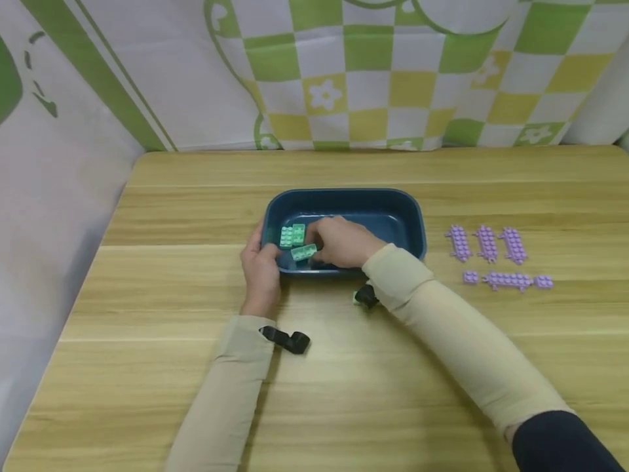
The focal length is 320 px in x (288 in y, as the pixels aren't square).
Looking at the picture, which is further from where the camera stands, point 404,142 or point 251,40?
point 404,142

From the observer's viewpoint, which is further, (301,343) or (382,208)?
(382,208)

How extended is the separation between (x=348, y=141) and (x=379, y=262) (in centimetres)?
33.8

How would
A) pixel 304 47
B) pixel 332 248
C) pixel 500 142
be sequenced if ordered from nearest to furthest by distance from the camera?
pixel 332 248 → pixel 304 47 → pixel 500 142

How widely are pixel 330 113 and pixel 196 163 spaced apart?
29.9cm

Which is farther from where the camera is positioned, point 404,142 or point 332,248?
point 404,142

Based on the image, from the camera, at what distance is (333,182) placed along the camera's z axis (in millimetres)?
608

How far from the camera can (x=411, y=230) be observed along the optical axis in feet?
1.645

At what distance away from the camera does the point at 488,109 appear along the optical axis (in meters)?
0.558

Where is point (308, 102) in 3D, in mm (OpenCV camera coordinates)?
(-9, -252, 540)

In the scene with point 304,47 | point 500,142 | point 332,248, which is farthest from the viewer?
point 500,142

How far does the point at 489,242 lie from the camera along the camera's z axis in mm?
499

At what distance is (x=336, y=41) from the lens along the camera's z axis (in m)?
0.471

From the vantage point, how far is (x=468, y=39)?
0.429 metres

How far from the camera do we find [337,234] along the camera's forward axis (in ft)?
1.371

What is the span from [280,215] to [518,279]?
1.279 feet

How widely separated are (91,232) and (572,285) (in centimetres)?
80.0

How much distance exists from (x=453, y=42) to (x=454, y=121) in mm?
183

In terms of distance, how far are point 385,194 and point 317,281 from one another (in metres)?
0.190

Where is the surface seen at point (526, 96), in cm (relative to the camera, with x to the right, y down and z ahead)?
(36.5, -26.6, 51.7)

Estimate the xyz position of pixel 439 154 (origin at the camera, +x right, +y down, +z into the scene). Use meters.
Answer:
(0.257, -0.186, 0.631)

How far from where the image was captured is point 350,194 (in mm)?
510

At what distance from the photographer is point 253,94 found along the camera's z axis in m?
0.544
